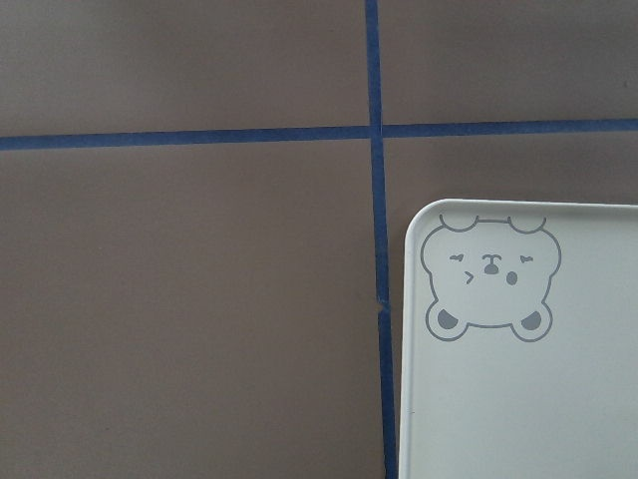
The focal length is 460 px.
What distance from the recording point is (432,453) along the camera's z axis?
36.1 cm

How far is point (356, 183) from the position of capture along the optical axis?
1.186 feet

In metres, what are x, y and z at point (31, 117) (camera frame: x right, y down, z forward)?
(-0.218, -0.094, 0.349)

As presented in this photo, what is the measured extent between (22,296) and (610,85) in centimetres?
48.9

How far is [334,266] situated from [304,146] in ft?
0.317

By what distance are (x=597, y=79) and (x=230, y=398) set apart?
38.5cm

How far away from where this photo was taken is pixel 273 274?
35.9 centimetres

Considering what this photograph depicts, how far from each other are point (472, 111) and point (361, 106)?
0.288ft

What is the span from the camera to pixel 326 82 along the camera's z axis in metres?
0.360

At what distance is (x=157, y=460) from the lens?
0.354 metres

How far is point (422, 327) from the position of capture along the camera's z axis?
36.2 centimetres

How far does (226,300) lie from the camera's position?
0.357 metres

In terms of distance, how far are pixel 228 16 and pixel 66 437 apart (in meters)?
0.344

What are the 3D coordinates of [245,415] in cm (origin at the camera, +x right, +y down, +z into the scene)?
(-5.7, 13.4, 35.8)

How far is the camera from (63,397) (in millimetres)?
351

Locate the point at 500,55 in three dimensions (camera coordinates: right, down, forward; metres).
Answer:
(0.144, -0.148, 0.367)

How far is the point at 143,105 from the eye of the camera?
0.353 metres

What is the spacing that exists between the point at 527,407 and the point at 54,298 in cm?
37.6
